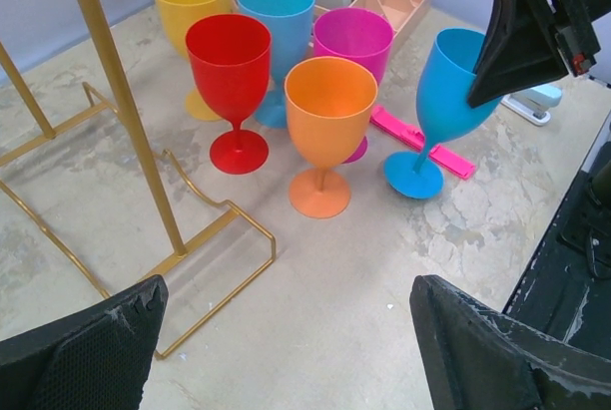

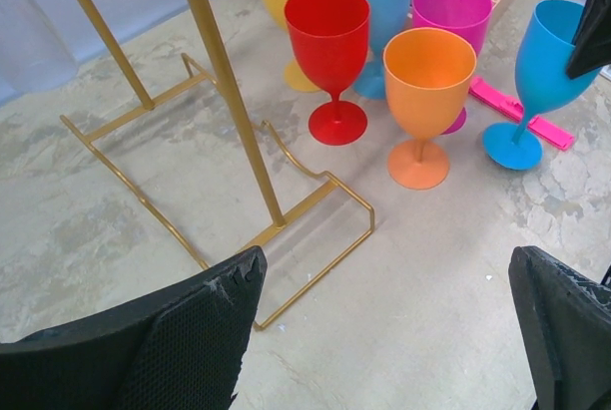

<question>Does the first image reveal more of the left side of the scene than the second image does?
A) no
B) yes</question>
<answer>A</answer>
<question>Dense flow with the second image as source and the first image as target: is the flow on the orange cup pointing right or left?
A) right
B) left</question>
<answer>B</answer>
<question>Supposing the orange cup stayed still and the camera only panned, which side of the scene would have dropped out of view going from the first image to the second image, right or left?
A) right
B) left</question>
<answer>A</answer>
